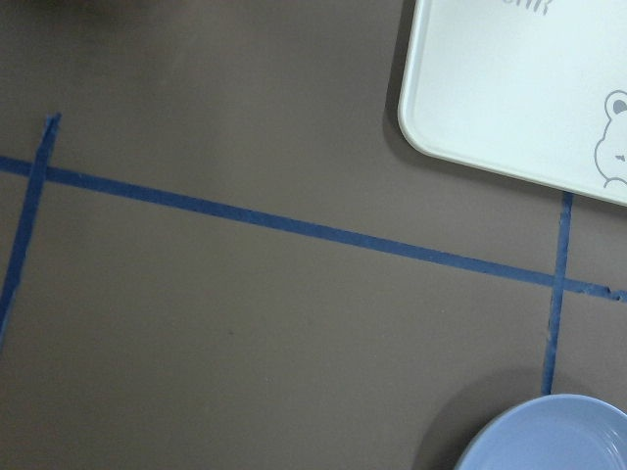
need distance the spot at pixel (x=327, y=168) to the spot at pixel (x=447, y=199)
Report lengths in inches. A rough figure will do. Tell me briefly.
4 in or so.

distance from camera to the spot at pixel (x=268, y=178)? Report lengths in inches. A rough figure will do. Tell me briefly.
13 in.

i need the depth for the spot at pixel (x=60, y=395)
Report lengths in inches. A rough figure will do. Tell me briefly.
Looks like 12 in.

